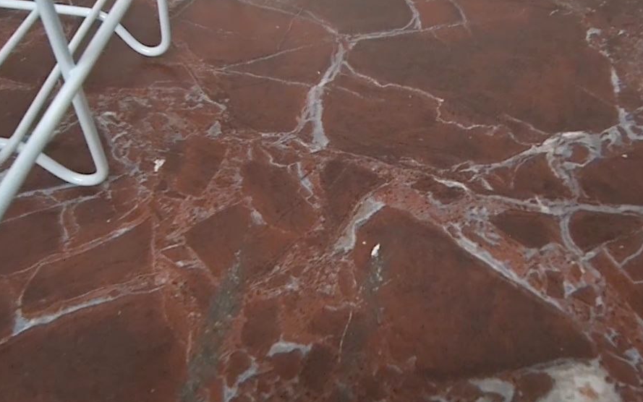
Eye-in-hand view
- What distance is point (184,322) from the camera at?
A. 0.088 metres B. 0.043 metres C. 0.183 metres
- C
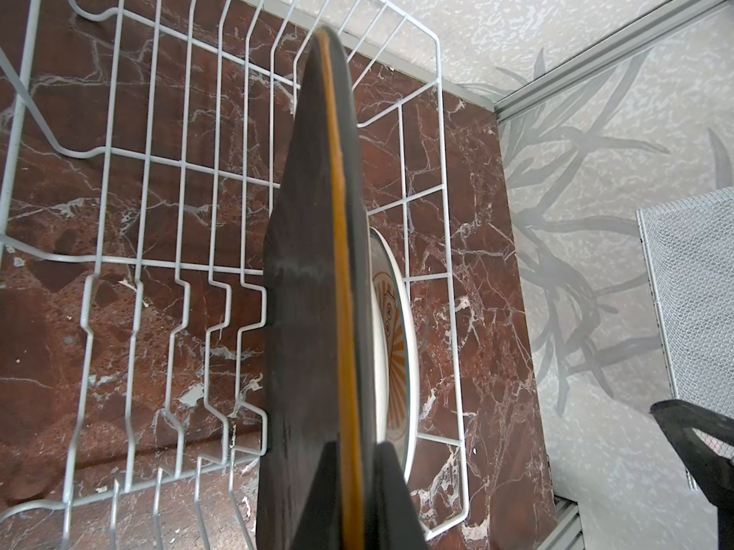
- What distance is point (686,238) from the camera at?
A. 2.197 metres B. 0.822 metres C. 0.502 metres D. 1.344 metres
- C
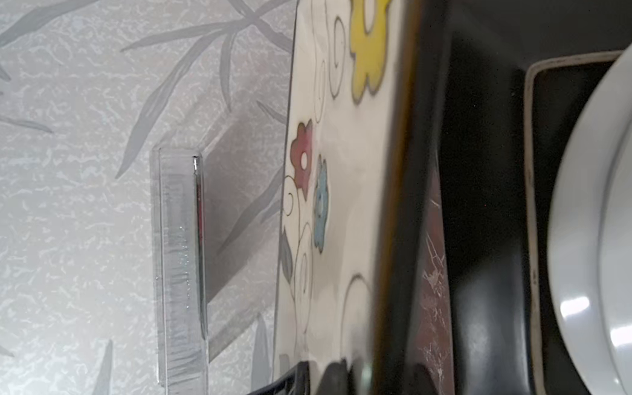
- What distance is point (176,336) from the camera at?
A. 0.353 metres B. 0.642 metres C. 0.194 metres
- B
